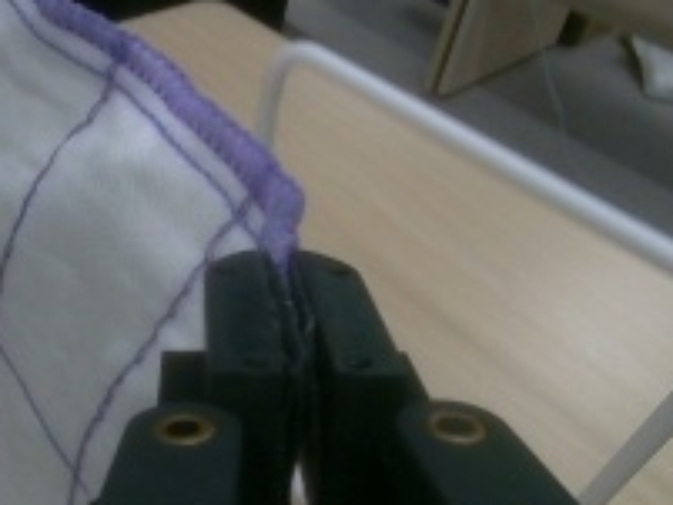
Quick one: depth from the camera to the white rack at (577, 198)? 20.2 centimeters.
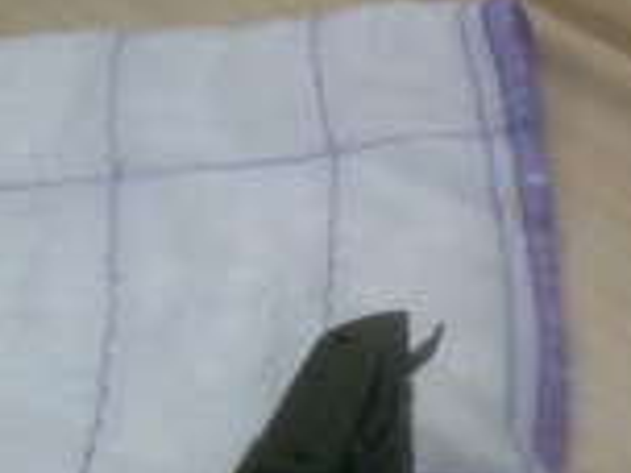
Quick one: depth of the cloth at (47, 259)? 20.5 centimeters.
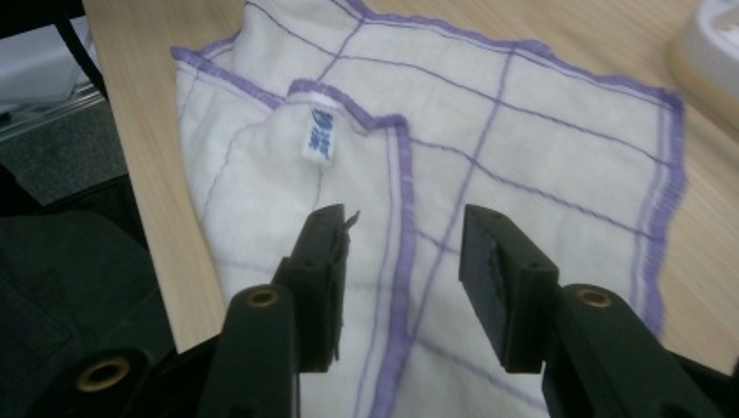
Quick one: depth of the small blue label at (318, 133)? 19.5 centimeters.
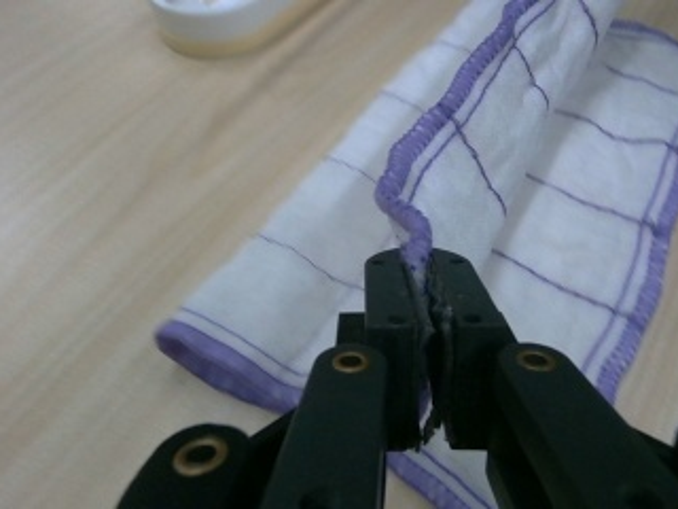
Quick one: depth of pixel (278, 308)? 16.3 centimeters.
